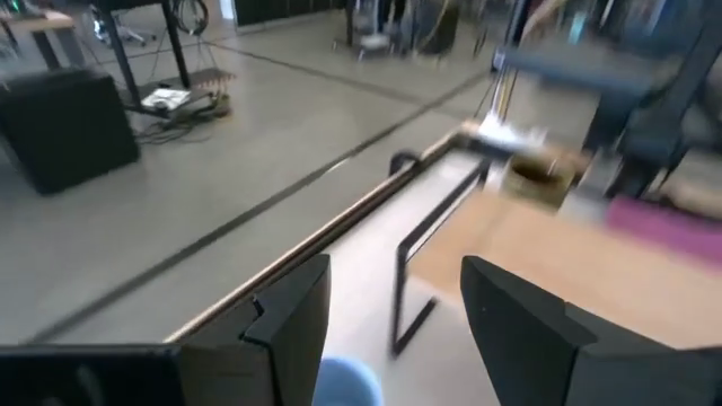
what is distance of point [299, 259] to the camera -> It's roughly 57.9 cm from the lens.
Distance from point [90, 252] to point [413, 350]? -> approx 185.8 cm
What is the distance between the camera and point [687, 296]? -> Estimated at 33.9 cm.
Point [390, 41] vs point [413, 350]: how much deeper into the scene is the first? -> That's about 385.2 cm.
